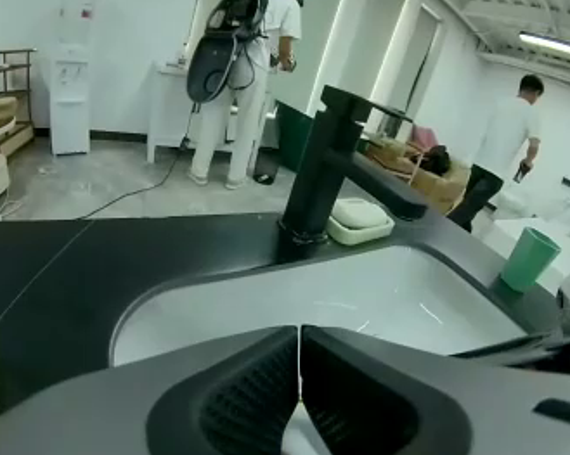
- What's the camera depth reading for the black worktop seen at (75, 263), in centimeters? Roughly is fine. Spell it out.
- Twenty-two centimetres.
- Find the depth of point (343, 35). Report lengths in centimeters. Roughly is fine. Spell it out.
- Two hundred seventy-three centimetres.
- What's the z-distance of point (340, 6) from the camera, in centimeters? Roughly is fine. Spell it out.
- Two hundred fifty-four centimetres.
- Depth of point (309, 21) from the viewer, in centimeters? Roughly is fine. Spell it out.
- Two hundred fifty-five centimetres.
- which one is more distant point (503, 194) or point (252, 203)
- Point (503, 194).
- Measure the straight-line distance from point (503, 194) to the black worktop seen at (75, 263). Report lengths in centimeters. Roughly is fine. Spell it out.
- Five hundred two centimetres.
